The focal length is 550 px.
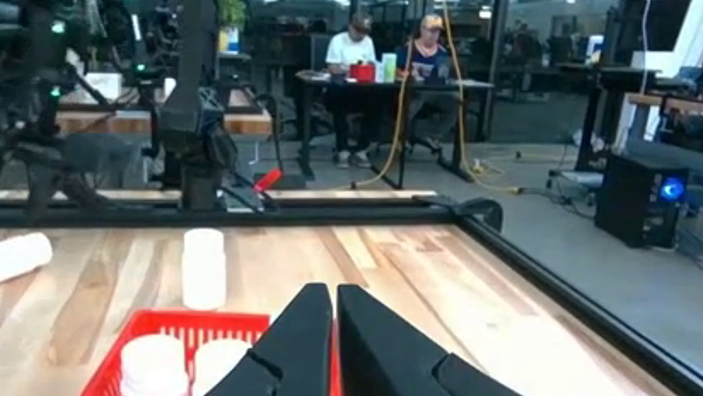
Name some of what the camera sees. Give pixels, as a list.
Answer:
- table (330, 275)

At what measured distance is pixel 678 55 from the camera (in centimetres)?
375.6

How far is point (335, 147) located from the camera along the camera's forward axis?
159.16 inches

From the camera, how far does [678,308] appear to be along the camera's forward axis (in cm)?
246.9

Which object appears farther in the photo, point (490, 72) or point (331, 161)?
point (490, 72)

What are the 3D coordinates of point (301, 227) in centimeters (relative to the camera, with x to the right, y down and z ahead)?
(-7.0, 4.1, 74.8)

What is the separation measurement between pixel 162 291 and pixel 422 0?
14.084ft

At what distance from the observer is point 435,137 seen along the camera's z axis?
436.7cm

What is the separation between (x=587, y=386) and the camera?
0.441 m

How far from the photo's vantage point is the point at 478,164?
4601mm

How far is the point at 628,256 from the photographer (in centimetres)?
302.0

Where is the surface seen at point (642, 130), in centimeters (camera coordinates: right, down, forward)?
(179.3, -41.4, 368.3)

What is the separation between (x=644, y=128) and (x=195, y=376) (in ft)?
12.813

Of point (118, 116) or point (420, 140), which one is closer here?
point (118, 116)

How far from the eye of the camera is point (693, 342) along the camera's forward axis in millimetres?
2198

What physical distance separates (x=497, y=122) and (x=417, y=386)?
4920 millimetres

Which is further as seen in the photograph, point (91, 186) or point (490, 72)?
point (490, 72)

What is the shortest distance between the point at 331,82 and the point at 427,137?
100.7 centimetres
